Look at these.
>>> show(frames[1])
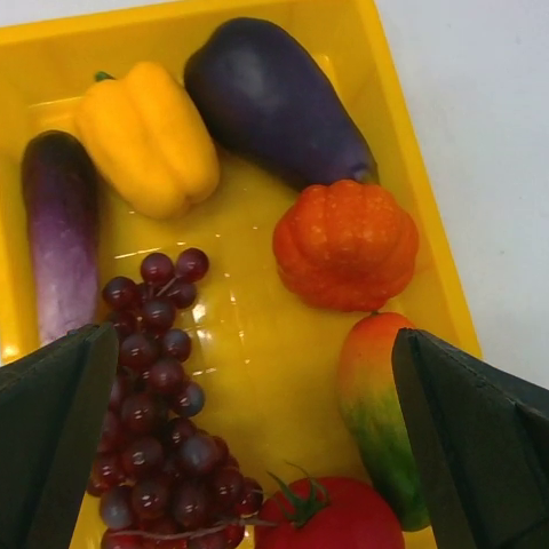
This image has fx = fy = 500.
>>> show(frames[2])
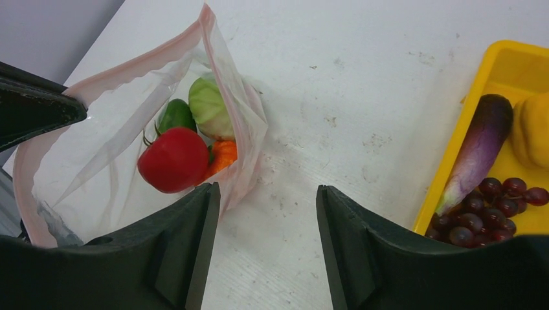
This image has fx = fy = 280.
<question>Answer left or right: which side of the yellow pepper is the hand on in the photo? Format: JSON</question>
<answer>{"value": "left"}</answer>
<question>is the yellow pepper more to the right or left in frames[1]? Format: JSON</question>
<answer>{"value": "left"}</answer>
